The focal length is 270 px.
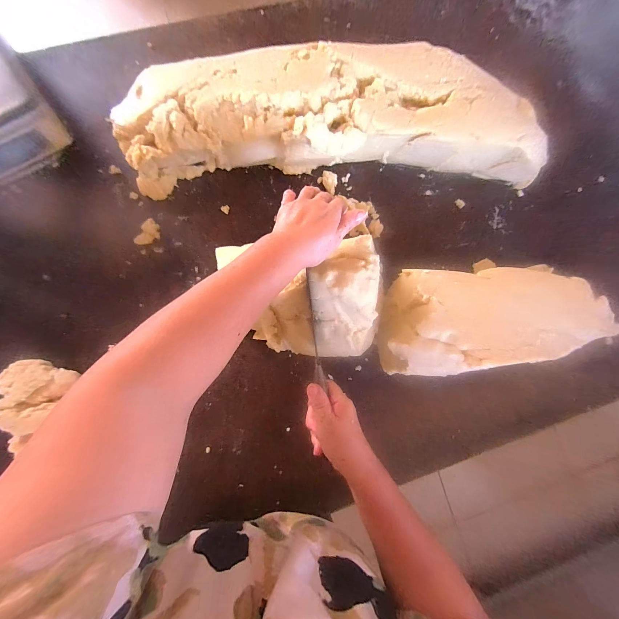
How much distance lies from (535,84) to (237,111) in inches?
29.94

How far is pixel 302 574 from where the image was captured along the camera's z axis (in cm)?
22.2

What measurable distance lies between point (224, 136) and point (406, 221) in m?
0.40

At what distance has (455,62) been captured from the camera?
517mm

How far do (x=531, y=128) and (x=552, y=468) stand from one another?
61.82 inches

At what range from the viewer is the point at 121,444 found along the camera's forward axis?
178 mm

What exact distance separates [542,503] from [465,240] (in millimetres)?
1472

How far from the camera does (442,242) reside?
586 millimetres

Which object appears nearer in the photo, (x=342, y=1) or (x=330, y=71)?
(x=330, y=71)

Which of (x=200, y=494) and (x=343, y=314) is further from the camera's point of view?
(x=200, y=494)

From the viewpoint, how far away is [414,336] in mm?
422

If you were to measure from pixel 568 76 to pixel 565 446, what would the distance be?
153.1 cm

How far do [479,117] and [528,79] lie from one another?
1.338ft

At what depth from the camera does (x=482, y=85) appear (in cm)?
50.7

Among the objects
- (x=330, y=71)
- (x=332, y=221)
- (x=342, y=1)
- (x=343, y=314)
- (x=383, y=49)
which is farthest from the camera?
(x=342, y=1)

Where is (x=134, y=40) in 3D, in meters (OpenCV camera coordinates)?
(-0.387, -0.594, 0.595)

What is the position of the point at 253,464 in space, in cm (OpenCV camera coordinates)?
(-10.6, 29.4, 50.9)

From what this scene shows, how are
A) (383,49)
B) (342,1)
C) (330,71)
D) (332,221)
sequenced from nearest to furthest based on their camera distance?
(332,221) < (330,71) < (383,49) < (342,1)

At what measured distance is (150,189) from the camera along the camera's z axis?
54.8cm

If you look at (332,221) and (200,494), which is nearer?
(332,221)

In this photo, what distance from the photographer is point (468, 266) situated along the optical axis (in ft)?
1.89

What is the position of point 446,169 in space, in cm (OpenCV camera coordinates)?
(29.3, -30.1, 57.7)

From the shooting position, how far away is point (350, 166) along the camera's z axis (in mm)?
593
